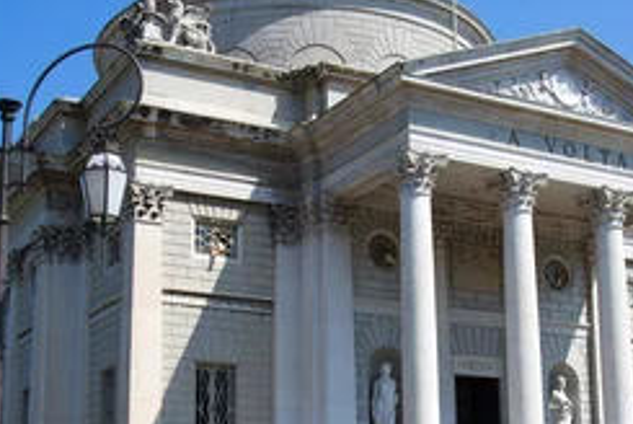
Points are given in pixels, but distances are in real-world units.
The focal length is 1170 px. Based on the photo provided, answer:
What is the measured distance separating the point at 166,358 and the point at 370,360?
499 cm

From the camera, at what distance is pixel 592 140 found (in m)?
27.1

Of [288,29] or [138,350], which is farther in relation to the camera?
[288,29]

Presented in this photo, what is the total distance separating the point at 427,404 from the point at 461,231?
23.7ft

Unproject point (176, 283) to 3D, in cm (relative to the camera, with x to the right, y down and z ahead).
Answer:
(-315, 161, 2631)

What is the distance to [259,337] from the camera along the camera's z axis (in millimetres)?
26932

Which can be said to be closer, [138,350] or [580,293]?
[138,350]

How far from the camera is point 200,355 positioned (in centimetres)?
2614

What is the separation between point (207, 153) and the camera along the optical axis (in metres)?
27.2

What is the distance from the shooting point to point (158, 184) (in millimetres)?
26300

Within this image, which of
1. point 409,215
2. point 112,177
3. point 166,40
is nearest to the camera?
point 112,177

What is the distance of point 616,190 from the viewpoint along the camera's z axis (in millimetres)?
27061

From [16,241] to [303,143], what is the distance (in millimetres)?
9011

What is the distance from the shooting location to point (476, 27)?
3601cm

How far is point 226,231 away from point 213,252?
635 mm

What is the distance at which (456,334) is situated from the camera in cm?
2870

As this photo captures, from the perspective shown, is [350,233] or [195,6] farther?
[195,6]

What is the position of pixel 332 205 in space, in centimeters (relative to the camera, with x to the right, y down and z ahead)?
(36, -14, 2741)

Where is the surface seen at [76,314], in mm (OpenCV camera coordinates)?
(-5940, 2520, 28679)

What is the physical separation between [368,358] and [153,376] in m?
5.28

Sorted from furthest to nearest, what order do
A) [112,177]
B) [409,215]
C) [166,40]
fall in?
[166,40], [409,215], [112,177]

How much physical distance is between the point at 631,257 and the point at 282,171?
35.9 feet

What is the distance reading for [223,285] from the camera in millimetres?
26802
